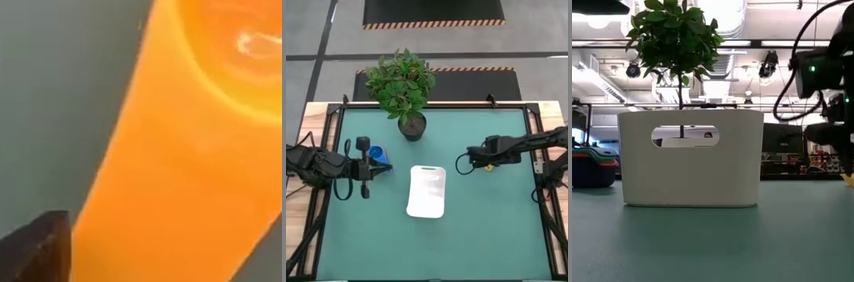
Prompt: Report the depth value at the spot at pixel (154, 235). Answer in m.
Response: About 0.105 metres

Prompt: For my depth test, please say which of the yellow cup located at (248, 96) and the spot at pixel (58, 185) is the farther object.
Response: The spot at pixel (58, 185)

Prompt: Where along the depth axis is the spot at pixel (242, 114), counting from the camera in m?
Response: About 0.094 metres

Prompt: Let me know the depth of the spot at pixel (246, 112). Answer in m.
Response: About 0.094 metres

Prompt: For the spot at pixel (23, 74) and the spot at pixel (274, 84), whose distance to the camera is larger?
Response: The spot at pixel (23, 74)

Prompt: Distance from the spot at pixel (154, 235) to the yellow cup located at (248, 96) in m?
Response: About 0.031 metres

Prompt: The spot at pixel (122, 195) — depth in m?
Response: About 0.103 metres

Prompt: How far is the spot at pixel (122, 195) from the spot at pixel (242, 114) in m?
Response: About 0.026 metres

